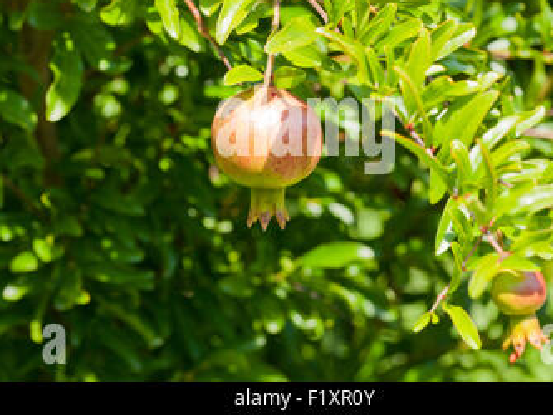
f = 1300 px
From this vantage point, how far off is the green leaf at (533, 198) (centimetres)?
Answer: It's about 68 centimetres away.
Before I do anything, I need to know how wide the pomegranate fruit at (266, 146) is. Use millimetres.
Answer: I'd put it at 79 millimetres.
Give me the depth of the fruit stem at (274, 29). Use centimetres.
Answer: I'd say 73 centimetres.
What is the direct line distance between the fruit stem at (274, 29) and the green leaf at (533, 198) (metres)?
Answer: ~0.17 metres
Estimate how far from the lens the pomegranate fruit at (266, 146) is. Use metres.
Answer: 0.72 metres from the camera.
